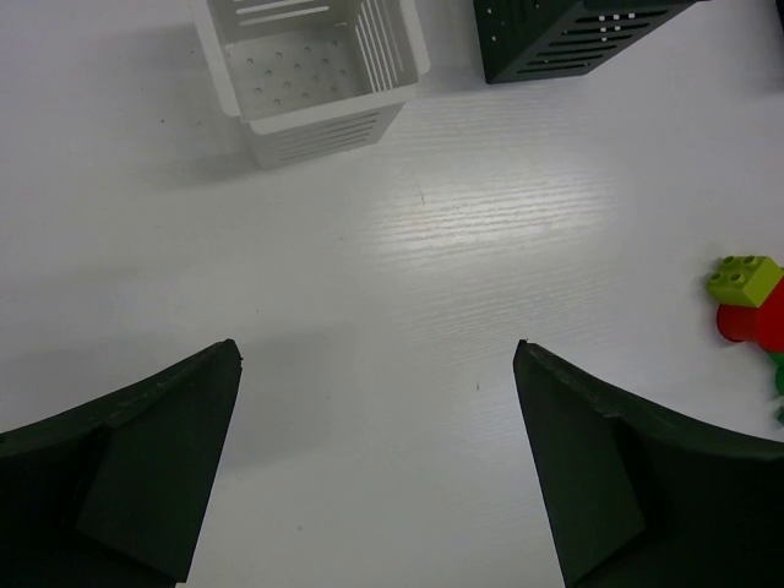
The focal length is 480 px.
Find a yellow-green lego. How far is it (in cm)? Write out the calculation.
Location: (741, 281)
Edges: (745, 256), (745, 306)
Size in the image = 306 - 256 = 50 px
Actual size ≈ 3.6 cm
Depth = focal length × actual size / size in the image = 480 × 3.6 / 50 = 34.6 cm
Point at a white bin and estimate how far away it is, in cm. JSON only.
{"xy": [316, 74], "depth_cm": 28.7}
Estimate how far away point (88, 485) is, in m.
0.077
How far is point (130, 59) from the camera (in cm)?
26.8
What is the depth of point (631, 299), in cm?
34.2
